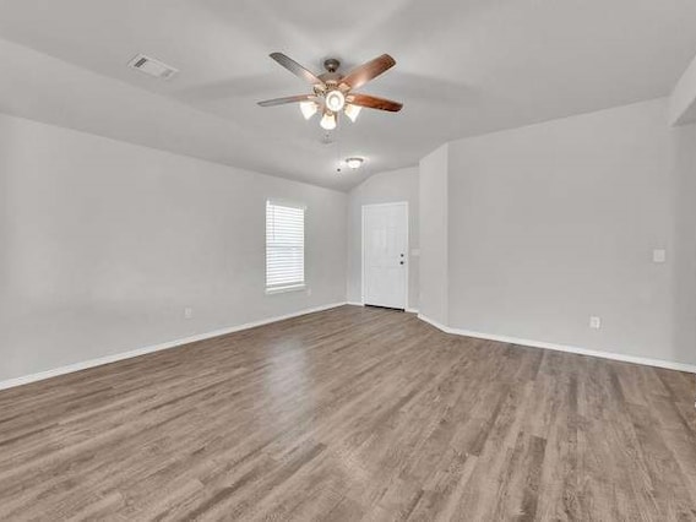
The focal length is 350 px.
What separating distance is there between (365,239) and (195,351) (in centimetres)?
411

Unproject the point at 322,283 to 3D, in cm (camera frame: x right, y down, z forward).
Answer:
(-52, 46, 694)

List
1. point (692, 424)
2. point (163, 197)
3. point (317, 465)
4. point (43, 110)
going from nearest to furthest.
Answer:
point (317, 465) < point (692, 424) < point (43, 110) < point (163, 197)

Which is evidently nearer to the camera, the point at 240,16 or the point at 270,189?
the point at 240,16

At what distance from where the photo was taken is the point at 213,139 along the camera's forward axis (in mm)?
4231

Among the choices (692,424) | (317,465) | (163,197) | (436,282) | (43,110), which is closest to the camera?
(317,465)

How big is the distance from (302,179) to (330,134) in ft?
5.81

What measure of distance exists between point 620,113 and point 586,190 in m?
0.85

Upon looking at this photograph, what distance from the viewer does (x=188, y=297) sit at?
4.54 metres

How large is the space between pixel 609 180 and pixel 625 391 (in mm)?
2244

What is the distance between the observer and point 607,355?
3.98 metres

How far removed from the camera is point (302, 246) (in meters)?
6.45

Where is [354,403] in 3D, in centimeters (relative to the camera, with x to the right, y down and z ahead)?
(5, 115, 278)

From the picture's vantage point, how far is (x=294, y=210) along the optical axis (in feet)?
20.6

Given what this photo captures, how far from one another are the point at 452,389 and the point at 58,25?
4.05 meters

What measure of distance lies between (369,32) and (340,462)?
111 inches

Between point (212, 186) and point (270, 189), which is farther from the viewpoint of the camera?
point (270, 189)

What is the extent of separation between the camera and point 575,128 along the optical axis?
4112 mm

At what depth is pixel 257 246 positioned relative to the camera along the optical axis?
5.56 meters

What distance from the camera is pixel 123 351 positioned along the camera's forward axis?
3.85 metres

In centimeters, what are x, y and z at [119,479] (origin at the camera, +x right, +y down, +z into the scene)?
(-125, 119, 182)

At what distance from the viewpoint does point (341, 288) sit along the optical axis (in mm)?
7415

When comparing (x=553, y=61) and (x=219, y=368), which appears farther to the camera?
(x=219, y=368)
